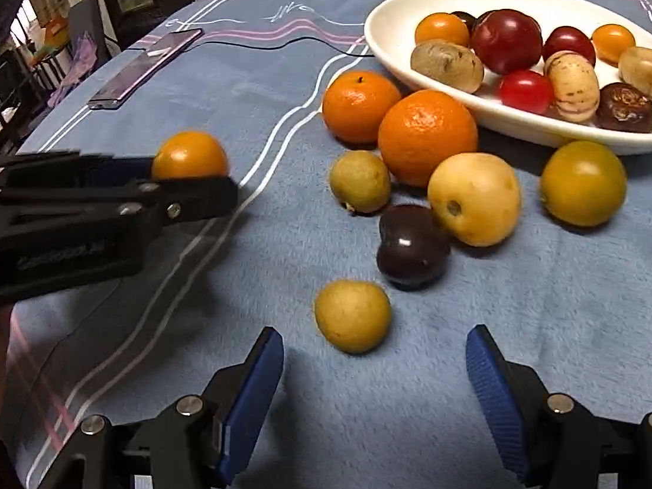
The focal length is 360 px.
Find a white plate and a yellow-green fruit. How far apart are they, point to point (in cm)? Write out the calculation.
White plate: at (389, 26), depth ≈ 24.2 cm
Yellow-green fruit: at (353, 312), depth ≈ 11.6 cm
Difference in the image plane ≈ 18.6 cm
Depth difference = 24.2 - 11.6 = 12.6 cm
Distance = sqrt(difference in the image plane^2 + depth difference^2) = sqrt(18.6^2 + 12.6^2) = 22.5 cm
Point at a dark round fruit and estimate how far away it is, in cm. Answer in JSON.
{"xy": [626, 109], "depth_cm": 15.9}
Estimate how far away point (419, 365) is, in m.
0.122
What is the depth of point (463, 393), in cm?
11.4
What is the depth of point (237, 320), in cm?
13.9
